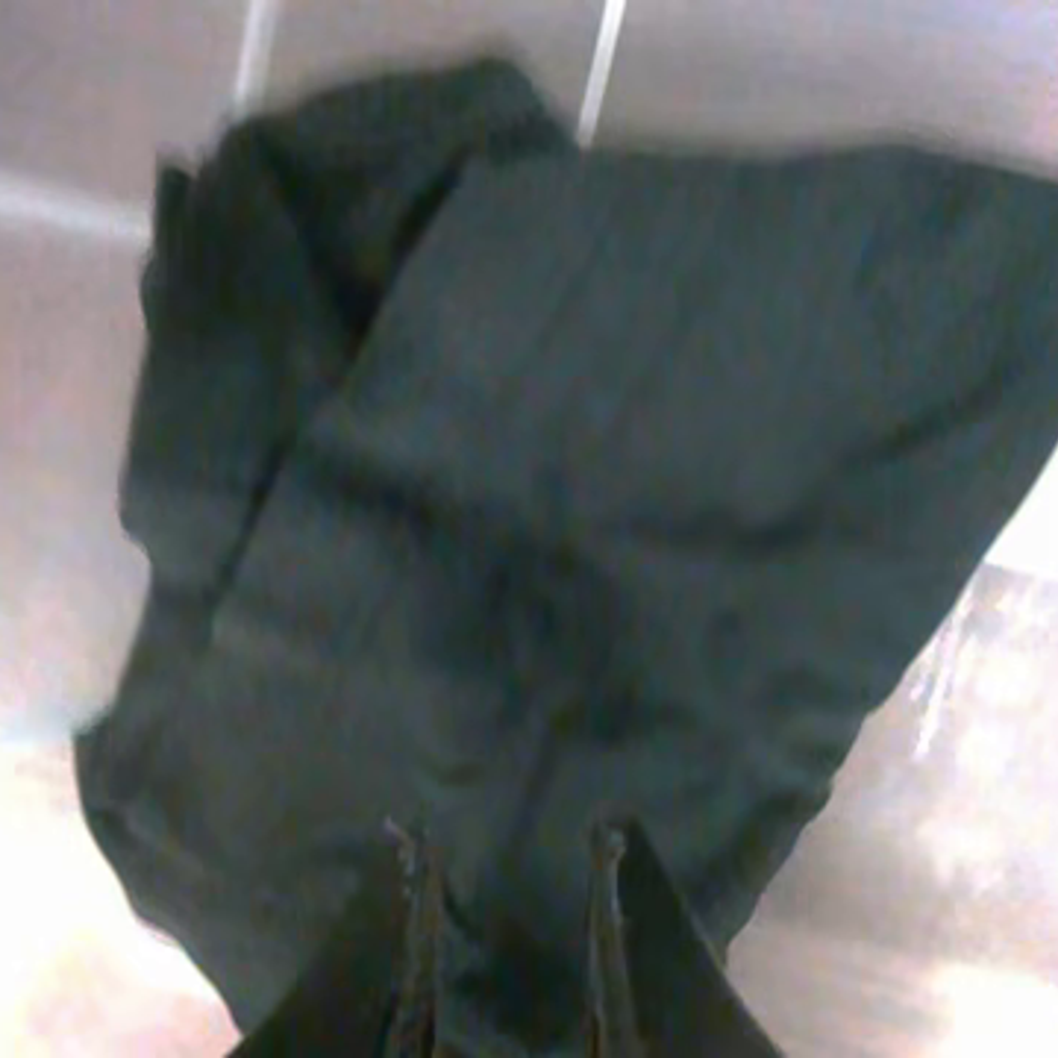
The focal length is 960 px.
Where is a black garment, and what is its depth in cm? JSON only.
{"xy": [606, 468], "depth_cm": 18.7}
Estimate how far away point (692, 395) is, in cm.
18.0
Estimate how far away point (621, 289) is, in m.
0.179
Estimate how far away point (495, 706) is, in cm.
19.7
